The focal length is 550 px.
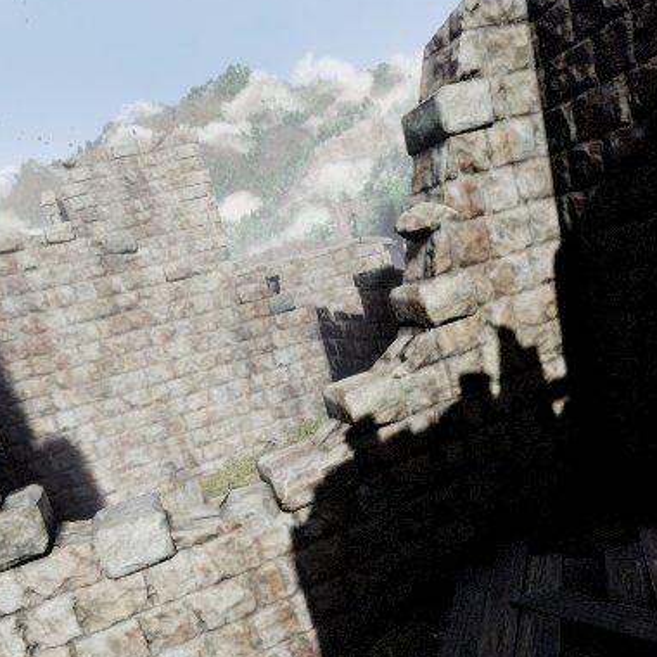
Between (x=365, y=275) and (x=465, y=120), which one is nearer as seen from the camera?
(x=465, y=120)

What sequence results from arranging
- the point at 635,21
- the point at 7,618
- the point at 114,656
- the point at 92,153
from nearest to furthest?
the point at 7,618, the point at 114,656, the point at 635,21, the point at 92,153

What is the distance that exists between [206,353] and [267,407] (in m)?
2.20

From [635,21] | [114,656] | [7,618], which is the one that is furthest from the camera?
[635,21]

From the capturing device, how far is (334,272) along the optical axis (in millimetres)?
21413

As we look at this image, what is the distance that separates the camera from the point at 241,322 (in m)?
14.9

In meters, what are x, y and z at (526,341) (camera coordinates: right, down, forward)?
(2.43, 0.20, 6.88)

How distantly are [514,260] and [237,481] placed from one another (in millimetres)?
8885

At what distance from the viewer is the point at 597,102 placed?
20.7 feet

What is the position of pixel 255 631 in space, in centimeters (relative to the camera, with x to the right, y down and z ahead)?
(-78, 324, 546)

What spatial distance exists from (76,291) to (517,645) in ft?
40.3

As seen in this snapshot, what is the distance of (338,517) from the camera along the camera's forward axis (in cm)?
586

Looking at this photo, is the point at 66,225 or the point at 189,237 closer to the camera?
the point at 66,225

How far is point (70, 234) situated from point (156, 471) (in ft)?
20.1

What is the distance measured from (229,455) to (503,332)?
9.83 m

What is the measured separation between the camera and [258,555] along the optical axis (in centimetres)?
550

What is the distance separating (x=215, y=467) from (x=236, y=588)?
9.40 metres

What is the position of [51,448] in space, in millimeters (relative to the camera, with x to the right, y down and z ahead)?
(-6769, 2962, 13076)

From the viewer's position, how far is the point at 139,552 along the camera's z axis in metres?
5.03

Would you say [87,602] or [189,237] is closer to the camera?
[87,602]

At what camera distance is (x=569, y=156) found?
675 cm

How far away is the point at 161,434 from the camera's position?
14034 mm

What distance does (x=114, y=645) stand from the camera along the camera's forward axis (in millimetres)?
4955
